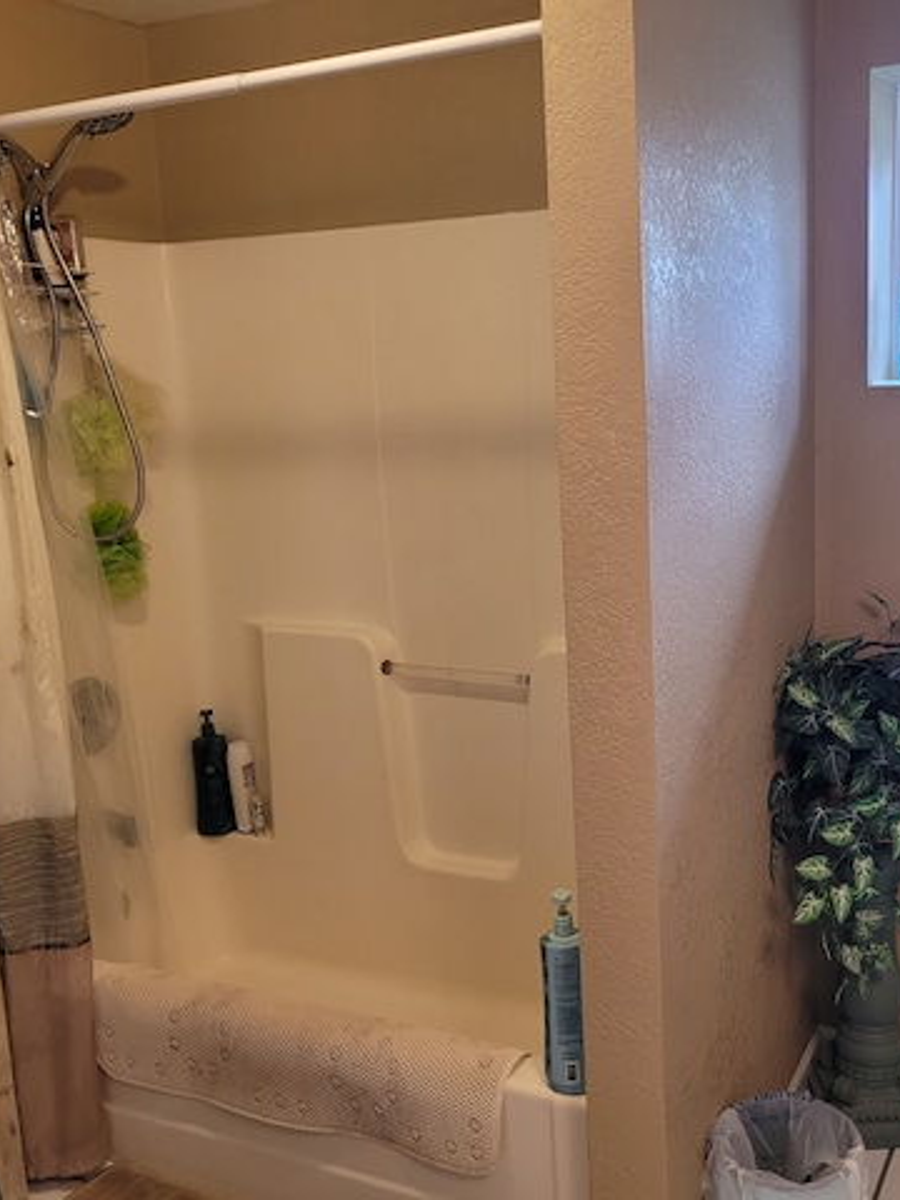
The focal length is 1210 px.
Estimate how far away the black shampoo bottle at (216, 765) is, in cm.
273.2
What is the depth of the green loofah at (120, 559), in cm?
249.8
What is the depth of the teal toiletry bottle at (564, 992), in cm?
175.2
